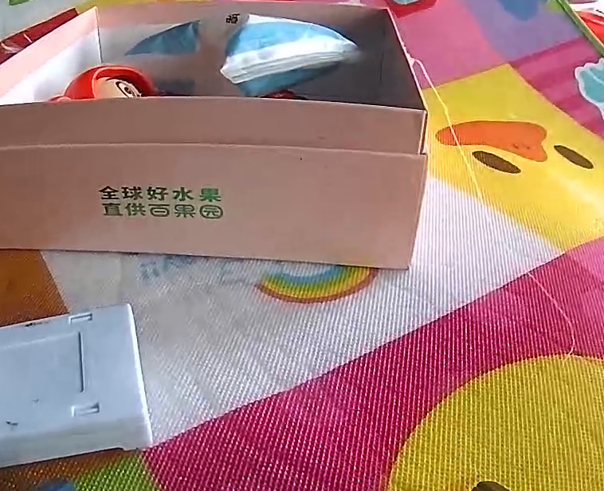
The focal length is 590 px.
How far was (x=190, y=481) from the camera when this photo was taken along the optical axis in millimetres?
150

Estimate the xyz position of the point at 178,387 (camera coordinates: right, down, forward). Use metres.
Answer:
(-0.039, 0.044, 0.179)

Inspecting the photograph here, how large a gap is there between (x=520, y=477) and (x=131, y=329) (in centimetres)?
12.5

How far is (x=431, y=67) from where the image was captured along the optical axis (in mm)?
441

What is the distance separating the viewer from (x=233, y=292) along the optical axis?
8.67 inches

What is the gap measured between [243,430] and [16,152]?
0.468 feet

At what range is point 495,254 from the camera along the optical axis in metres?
0.24

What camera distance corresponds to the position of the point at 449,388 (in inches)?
7.16

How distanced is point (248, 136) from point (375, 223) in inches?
2.27

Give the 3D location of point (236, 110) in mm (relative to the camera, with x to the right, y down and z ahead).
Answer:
(-23, -48, 206)

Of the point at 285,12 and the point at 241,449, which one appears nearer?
the point at 241,449

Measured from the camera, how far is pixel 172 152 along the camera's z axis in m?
0.21

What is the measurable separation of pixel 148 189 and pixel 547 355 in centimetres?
16.0

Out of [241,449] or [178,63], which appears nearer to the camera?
[241,449]

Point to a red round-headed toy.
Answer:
(111,88)

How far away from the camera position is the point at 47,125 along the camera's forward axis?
210 mm

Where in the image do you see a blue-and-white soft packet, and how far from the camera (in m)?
[287,50], 0.290 m

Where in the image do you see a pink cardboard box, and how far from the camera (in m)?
[183, 190], 0.221 m

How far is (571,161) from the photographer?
14.64 inches

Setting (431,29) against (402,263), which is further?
(431,29)

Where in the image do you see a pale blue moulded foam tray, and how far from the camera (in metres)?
(24, 393), 0.152 metres

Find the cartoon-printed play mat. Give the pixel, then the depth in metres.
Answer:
(422,413), 0.174 metres
